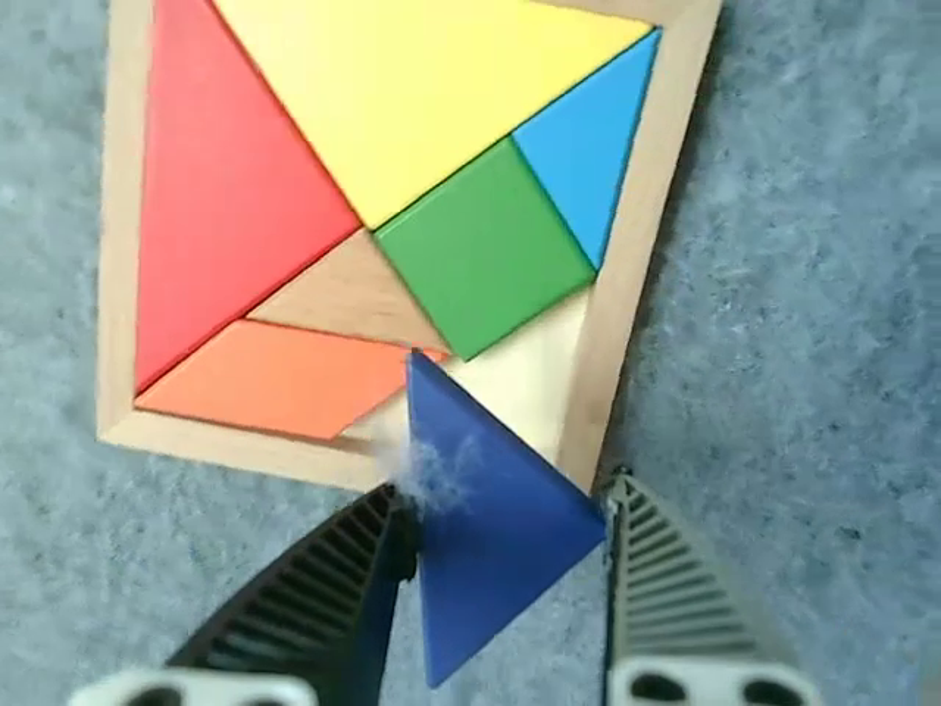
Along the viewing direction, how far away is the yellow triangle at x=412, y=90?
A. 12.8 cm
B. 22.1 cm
A

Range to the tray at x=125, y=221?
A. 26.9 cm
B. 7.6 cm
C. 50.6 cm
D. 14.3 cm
D

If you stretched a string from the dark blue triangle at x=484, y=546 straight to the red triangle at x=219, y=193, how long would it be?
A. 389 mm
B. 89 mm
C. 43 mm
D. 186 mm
B

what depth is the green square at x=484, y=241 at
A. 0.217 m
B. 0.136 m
B

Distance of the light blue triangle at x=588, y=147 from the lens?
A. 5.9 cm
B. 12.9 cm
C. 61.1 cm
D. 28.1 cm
B

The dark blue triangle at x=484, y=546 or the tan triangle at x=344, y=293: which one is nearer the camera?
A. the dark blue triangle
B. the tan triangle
A

